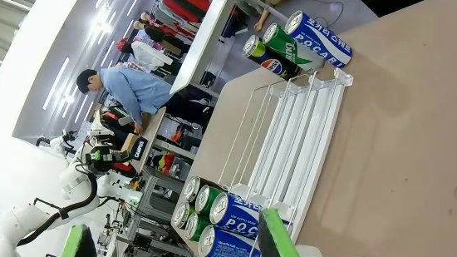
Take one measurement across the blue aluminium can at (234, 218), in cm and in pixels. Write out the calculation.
True span ~ 5.2 cm
Edge pixels: (230, 230), (241, 198)
Span in pixels = sqrt((241 - 230)**2 + (230 - 198)**2) = 34 px
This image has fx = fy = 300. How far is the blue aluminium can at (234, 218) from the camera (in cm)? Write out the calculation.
Distance from the camera = focal length * true span / span in pixels = 300 * 5.2 / 34 = 45.9 cm
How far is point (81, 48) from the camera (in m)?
4.614
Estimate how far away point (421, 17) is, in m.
0.365
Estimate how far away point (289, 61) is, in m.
0.656
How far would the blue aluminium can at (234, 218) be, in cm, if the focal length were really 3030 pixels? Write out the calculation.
Distance from the camera = focal length * true span / span in pixels = 3030 * 5.2 / 34 = 463.4 cm
